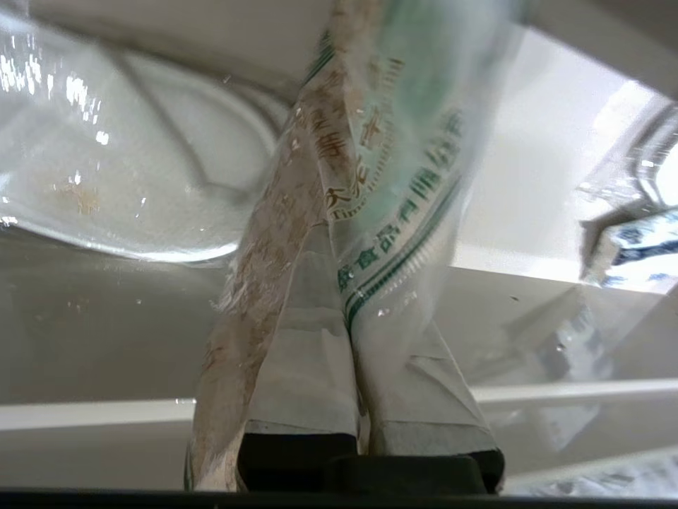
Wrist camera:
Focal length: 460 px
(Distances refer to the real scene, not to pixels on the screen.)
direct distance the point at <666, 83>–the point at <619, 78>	5.2 cm
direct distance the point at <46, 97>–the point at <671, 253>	61.9 cm
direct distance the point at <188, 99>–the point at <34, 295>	15.2 cm
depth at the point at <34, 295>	26.4 cm
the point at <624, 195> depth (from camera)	52.7 cm
